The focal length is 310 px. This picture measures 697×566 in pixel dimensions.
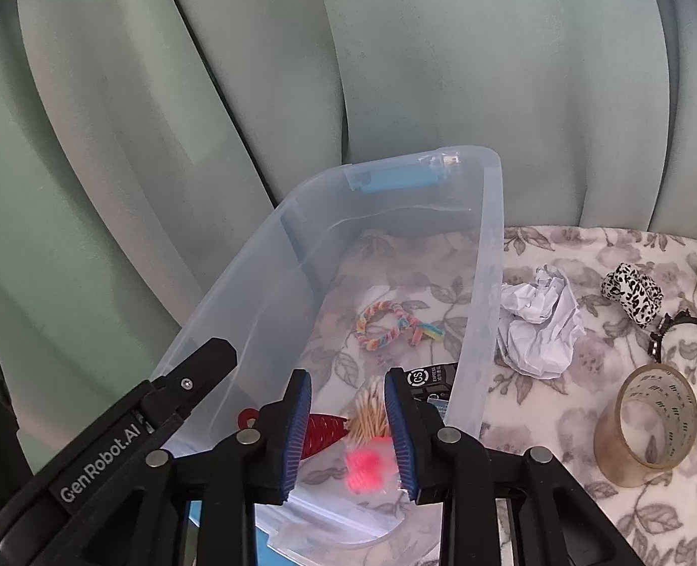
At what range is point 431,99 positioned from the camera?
10.22 inches

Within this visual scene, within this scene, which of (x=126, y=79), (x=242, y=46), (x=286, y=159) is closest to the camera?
(x=126, y=79)

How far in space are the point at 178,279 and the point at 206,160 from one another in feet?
0.404

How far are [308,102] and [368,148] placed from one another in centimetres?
8.9

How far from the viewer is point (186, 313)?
10.60 inches

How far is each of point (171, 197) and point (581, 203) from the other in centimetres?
46.4

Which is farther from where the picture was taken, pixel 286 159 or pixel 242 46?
pixel 286 159

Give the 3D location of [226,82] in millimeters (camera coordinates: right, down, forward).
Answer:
(-129, -217, 260)

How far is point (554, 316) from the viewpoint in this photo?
21.4cm

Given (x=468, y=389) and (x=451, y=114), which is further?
(x=451, y=114)

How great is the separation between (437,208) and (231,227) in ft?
0.724

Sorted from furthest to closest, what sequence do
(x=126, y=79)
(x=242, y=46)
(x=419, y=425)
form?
(x=242, y=46) → (x=126, y=79) → (x=419, y=425)

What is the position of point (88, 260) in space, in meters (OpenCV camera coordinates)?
(-0.263, -0.026, 0.230)

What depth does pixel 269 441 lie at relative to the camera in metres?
0.076

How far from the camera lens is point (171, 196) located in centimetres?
26.4

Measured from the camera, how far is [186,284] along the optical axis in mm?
264

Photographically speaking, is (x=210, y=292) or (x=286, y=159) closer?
(x=210, y=292)

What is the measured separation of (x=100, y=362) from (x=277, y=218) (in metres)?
0.263

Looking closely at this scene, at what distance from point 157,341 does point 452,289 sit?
35.8 cm

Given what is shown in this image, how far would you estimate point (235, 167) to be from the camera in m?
0.299

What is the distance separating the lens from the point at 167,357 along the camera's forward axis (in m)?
0.196

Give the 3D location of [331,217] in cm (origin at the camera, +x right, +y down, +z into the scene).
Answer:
(-1.9, -7.4, 34.5)

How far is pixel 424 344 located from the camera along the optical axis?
1.035ft
